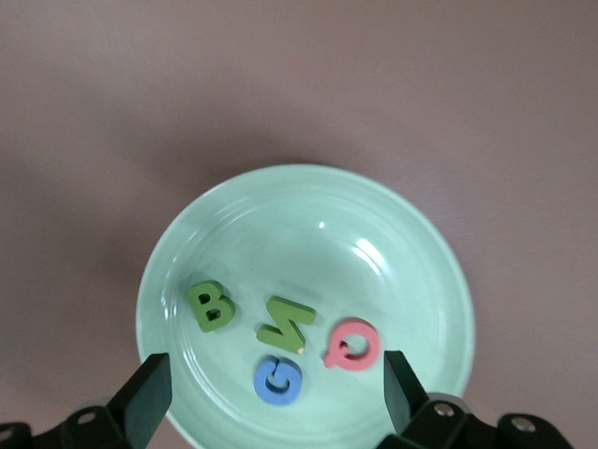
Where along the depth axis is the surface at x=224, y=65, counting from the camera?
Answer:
222 millimetres
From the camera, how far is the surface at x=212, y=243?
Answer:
225 millimetres
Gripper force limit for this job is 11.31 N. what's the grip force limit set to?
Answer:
The grip force limit is 11.31 N.
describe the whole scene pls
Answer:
A mint-green round plate sits on a plain brownish-pink surface, with two green letters, one blue and one pinkish-red on it. Black gripper fingers come in from the bottom left and bottom right, and a soft shadow falls on the surface above the plate.
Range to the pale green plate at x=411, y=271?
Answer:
213 millimetres
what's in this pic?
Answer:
A pale green plate holding four colored letter pieces, with two black gripper fingers at the bottom of the view.
